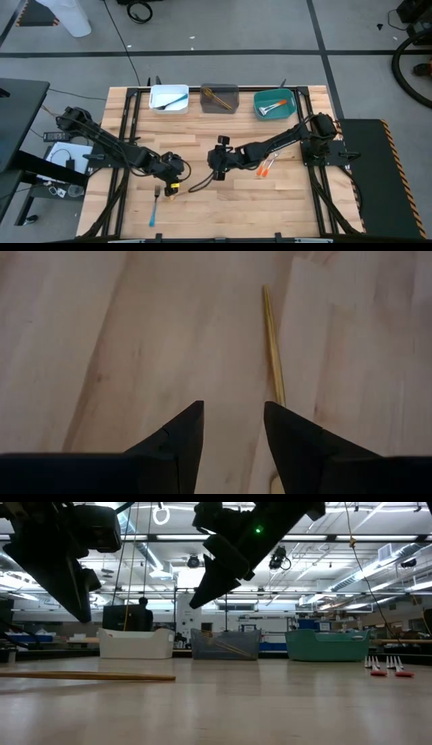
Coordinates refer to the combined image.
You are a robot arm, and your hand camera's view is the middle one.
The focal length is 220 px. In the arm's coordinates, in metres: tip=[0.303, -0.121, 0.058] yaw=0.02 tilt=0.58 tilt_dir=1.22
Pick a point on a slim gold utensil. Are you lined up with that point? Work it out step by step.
Slim gold utensil: pixel (274, 366)
Where the gripper would land: (211, 414)
Gap right in the image ≈ 0.054 m
Gap up in the image ≈ 0.040 m
Image right, in the arm's axes = (cos(yaw), sin(yaw)) = (cos(0.02), sin(0.02)) = (1.000, 0.020)
Image up, in the arm's axes = (-sin(yaw), cos(yaw)) = (-0.020, 1.000)
Move = gap right * image right + gap up * image up = 0.054 * (1.000, 0.020) + 0.040 * (-0.020, 1.000) = (0.053, 0.041) m
Target = tip + move = (0.303, -0.121) + (0.053, 0.041) = (0.356, -0.080) m
Length of the move = sqrt(0.053^2 + 0.041^2) = 0.067 m
Lined up (within 0.02 m)? 0.067 >= 0.02, so no
